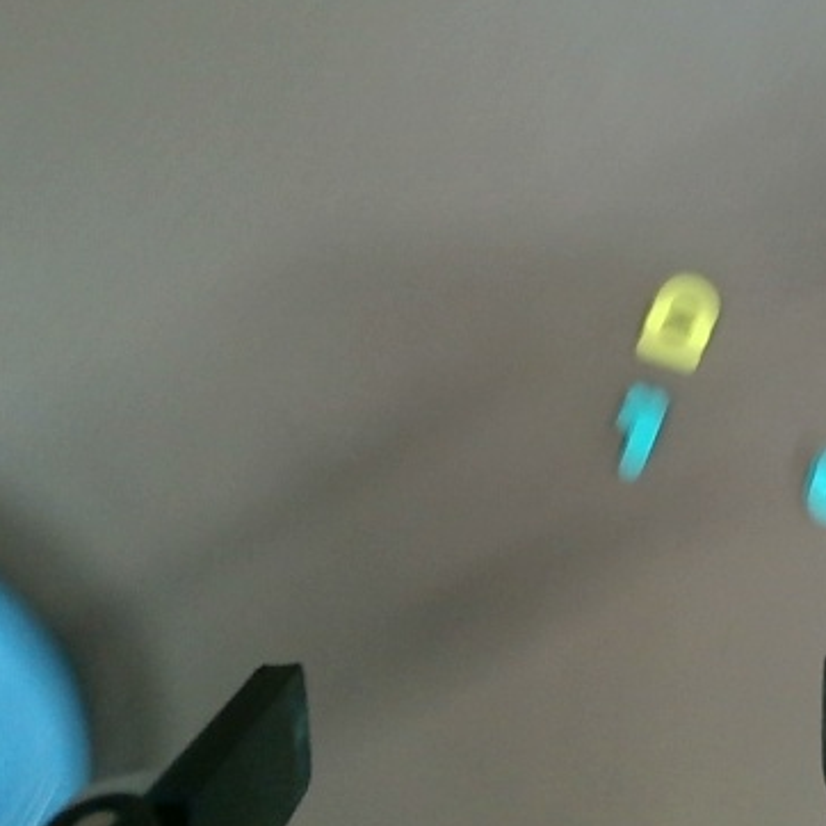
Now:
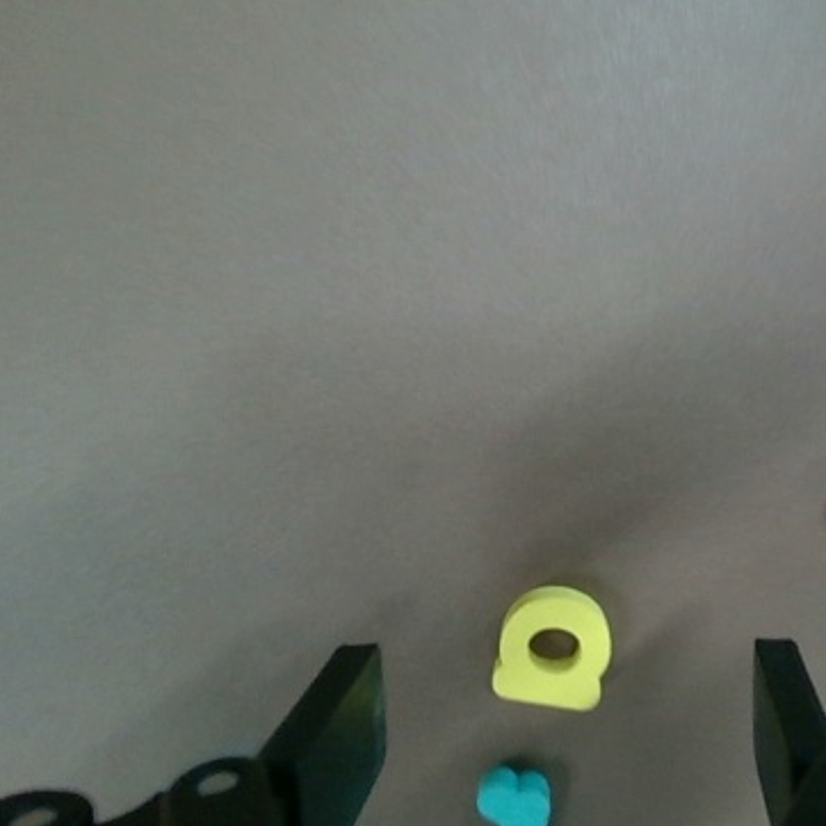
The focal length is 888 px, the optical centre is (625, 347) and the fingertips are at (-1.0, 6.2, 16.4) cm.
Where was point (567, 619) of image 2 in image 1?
[688, 307]
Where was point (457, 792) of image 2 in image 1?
[601, 414]
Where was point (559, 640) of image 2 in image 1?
[682, 316]
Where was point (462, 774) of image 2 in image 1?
[607, 403]
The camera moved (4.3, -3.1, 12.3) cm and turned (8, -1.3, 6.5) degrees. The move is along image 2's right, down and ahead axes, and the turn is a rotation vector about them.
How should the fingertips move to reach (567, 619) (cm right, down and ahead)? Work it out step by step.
Same point in image 1: (688, 307)
Lens distortion: small
With the camera's turn undone = (688, 307) rotated by (-8, 1.3, -6.5) degrees = (711, 423)
Shift in y = 423 - 619 = -196 px
Pixels from centre = 423 - 347 = 76 px
Depth = (focal length · move down - pixels from centre · move ahead) / shift = (888 · (-3.1) - 76 · 12.3) / (-196) = (-2752.8 - 934.8) / (-196) = -3687.6 / (-196) = 18.8 cm
Right of the camera = (x - centre x) · depth / focal length = (567 - 625) · 18.8 / 888 = -1.2 cm
Down from the camera = (y - centre y) · depth / focal length = (619 - 347) · 18.8 / 888 = 5.8 cm
Offset = (right, down, depth) - fingertips = (-1.2, 5.8, 18.8) - (-1.0, 6.2, 16.4) = (-0.2, -0.4, 2.4) cm
Would the fingertips close on that exact spot? no
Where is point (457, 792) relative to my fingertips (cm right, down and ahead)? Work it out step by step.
Same point in image 1: (601, 414)
Lens distortion: small
With the camera's turn undone = (601, 414) rotated by (-8, 1.3, -6.5) degrees = (636, 542)
Shift in y = 542 - 792 = -250 px
Pixels from centre = 542 - 347 = 195 px
Depth = (focal length · move down - pixels from centre · move ahead) / shift = (888 · (-3.1) - 195 · 12.3) / (-250) = (-2752.8 - 2398.5) / (-250) = -5151.3 / (-250) = 20.6 cm
Right of the camera = (x - centre x) · depth / focal length = (457 - 625) · 20.6 / 888 = -3.9 cm
Down from the camera = (y - centre y) · depth / focal length = (792 - 347) · 20.6 / 888 = 10.3 cm
Offset = (right, down, depth) - fingertips = (-3.9, 10.3, 20.6) - (-1.0, 6.2, 16.4) = (-2.9, 4.1, 4.2) cm
Would the fingertips close on that exact spot? no
